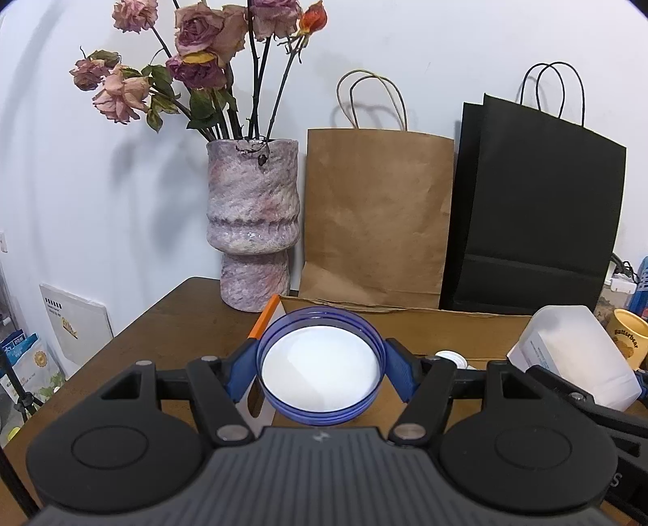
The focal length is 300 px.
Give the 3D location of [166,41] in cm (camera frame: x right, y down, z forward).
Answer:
(-30.1, -44.3, 39.9)

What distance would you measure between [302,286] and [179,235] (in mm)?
287

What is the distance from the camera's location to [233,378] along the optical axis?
10.5 cm

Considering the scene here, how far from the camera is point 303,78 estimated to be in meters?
0.41

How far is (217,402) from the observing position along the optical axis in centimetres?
7.1

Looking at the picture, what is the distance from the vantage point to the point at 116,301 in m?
0.67

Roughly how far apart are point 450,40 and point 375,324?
1.463 ft

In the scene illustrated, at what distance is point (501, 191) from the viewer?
0.32 m

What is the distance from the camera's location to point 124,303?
662mm

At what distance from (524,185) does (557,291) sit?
0.540 feet

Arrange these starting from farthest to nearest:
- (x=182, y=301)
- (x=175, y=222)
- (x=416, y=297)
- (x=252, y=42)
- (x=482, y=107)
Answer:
(x=175, y=222) → (x=182, y=301) → (x=416, y=297) → (x=482, y=107) → (x=252, y=42)

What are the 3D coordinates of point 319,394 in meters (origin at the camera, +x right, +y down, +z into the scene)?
(-0.001, 0.058, 0.133)

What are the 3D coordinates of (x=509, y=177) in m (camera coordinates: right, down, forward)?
(0.230, -0.114, 0.309)

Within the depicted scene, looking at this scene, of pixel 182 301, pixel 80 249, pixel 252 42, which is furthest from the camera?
pixel 80 249

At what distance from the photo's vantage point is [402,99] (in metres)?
0.40

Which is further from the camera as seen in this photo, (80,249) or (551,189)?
(80,249)

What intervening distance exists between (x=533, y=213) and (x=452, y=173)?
12.6 cm

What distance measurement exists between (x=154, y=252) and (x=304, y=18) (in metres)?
0.56

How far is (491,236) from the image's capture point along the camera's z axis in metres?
0.34

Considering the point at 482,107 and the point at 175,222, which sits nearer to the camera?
the point at 482,107

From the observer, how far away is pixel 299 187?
0.46 m

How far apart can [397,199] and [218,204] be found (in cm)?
23.9

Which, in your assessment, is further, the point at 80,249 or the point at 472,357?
the point at 80,249
